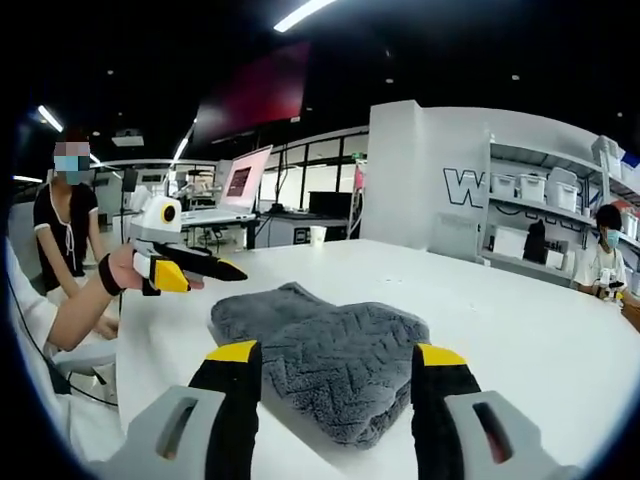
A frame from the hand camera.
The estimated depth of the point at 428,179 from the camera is 2.4 m.
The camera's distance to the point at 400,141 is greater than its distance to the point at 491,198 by 0.8 m.
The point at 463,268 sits 0.7 m from the camera.
